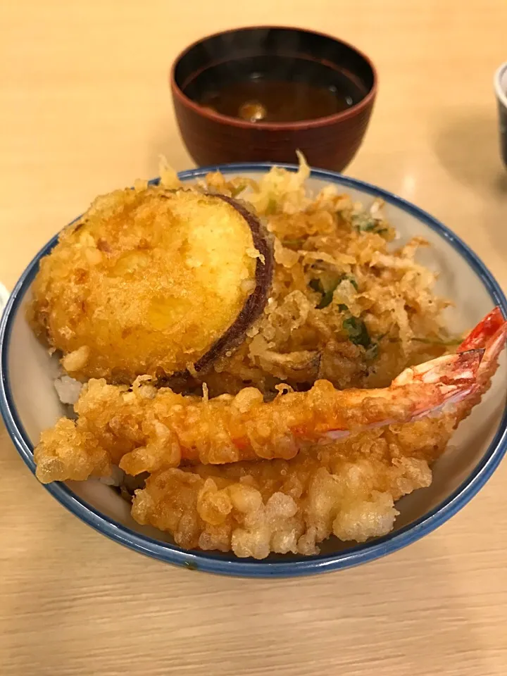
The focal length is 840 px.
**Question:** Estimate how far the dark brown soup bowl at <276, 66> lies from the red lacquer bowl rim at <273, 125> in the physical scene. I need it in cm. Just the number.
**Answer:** 8.5

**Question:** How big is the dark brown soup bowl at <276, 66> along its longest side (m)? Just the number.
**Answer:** 0.108

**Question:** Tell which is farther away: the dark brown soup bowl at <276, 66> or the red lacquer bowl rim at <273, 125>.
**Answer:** dark brown soup bowl

